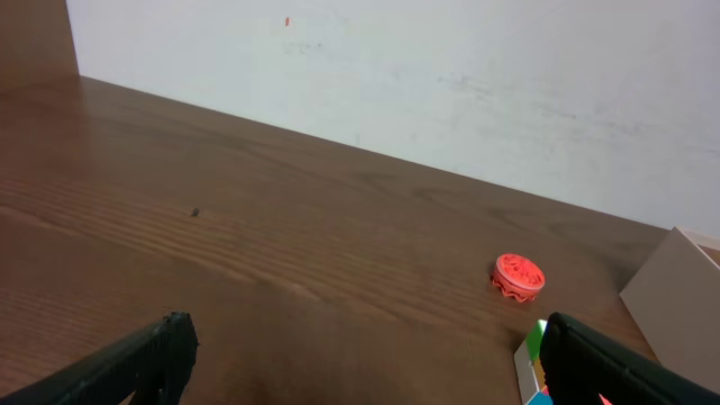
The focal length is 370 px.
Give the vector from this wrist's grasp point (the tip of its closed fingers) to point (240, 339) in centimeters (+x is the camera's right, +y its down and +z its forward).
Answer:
(-9.2, 6.9, 18.0)

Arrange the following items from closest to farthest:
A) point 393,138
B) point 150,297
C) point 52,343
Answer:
point 52,343 < point 150,297 < point 393,138

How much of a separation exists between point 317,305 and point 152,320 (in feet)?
0.418

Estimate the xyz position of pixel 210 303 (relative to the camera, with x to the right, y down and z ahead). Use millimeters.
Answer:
(-124, 81, 297)

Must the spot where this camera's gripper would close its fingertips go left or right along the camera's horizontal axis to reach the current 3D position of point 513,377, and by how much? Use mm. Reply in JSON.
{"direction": "right", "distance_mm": 125}

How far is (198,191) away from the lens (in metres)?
0.420

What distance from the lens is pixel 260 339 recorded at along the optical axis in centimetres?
27.9

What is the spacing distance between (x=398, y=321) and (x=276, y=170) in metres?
0.273

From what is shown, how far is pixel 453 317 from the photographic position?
13.45 inches

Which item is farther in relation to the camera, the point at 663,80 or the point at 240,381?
the point at 663,80

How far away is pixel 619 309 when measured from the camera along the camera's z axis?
405 mm

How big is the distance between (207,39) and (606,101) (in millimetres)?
603

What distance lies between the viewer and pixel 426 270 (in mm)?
389

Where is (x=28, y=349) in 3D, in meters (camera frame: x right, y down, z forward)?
(-0.218, 0.095, 0.236)

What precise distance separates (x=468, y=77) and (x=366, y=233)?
0.289 m

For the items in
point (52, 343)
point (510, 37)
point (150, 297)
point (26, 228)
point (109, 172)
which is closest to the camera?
point (52, 343)

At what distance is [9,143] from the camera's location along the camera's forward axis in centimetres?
41.9

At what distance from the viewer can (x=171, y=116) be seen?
1.859 ft

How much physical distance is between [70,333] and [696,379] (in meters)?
0.497

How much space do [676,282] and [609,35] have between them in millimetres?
331

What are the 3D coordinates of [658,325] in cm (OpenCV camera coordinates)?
(29.5, 12.2, 36.1)

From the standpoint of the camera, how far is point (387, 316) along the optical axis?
12.81 inches

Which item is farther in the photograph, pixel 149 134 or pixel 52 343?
pixel 149 134

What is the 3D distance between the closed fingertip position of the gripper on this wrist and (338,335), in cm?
21.6

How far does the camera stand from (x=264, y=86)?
580 millimetres

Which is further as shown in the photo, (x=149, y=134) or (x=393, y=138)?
(x=393, y=138)

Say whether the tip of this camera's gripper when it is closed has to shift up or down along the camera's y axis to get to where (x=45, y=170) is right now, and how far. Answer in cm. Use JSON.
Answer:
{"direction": "up", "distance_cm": 7.0}
